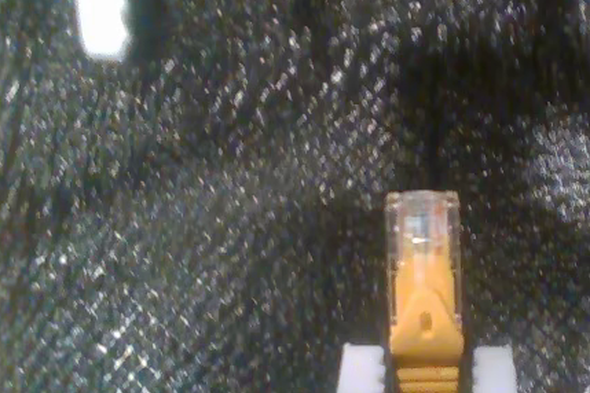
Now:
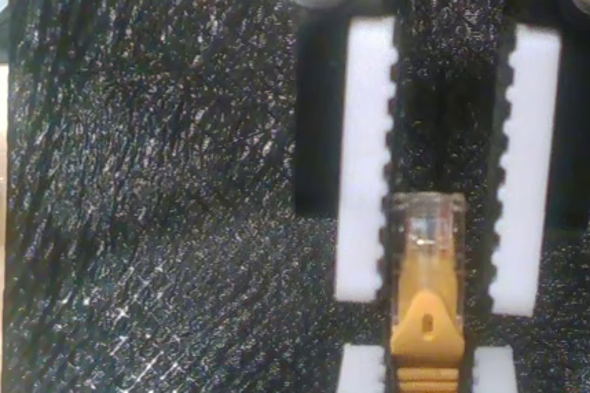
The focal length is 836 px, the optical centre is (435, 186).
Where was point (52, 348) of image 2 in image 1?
[31, 307]
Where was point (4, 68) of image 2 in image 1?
out of view
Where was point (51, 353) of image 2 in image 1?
[30, 313]
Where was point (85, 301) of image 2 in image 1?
[62, 259]
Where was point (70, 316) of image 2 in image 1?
[48, 275]
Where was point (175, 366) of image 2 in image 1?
[155, 321]
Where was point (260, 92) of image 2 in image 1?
[229, 40]
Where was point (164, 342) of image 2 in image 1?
[142, 298]
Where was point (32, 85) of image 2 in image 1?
[0, 41]
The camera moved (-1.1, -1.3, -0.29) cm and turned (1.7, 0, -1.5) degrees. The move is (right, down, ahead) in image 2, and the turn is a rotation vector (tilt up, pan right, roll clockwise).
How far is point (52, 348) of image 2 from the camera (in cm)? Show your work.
Same point in image 1: (31, 307)
Lens distortion: small
With the camera's turn undone = (31, 307) rotated by (-1.7, 0, 1.5) degrees = (26, 322)
Parallax in x = 26 - 52 = -26 px
Pixels from centre = 26 - 435 = -409 px
Depth = (focal length * move right - pixels from centre * move ahead) / parallax = (836 * (-1.1) - (-409) * (-0.29)) / (-26) = (-919.6 - 118.61) / (-26) = -1038.21 / (-26) = 39.9 cm
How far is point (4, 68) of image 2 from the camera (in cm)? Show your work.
Same point in image 1: out of view, so can't triangulate
Estimated depth ≈ 41.5 cm
